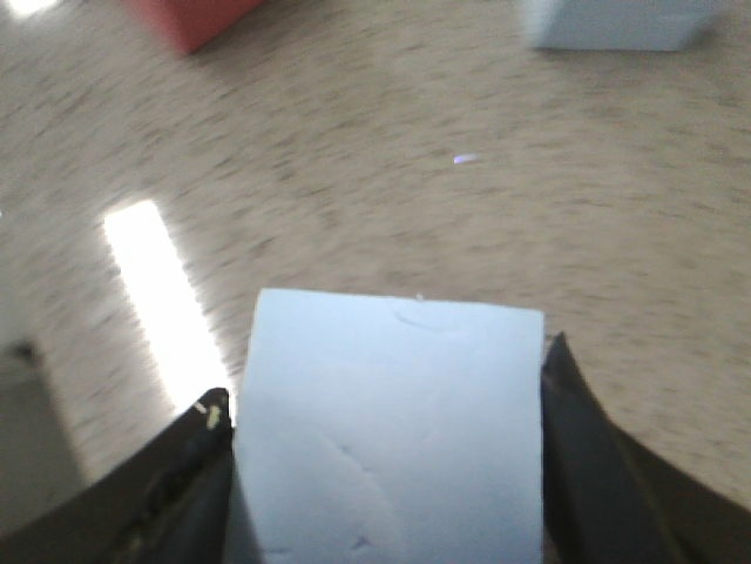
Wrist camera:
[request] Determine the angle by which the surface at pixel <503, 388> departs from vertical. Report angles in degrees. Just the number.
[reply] 85
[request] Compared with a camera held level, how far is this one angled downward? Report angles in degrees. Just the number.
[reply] 76
